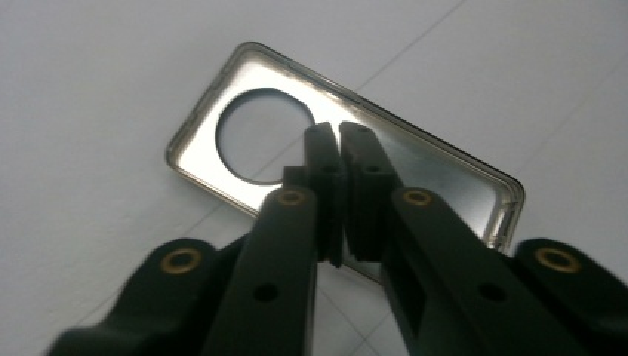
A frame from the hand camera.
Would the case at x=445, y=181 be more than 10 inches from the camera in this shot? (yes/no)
No.

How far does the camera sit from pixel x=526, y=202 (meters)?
Around 0.168 meters.

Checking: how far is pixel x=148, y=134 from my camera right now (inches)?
Around 6.5 inches.

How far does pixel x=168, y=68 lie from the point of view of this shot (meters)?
Around 0.175 meters.

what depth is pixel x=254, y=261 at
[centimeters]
Around 6.0 centimeters.

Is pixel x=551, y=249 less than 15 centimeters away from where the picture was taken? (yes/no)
Yes.

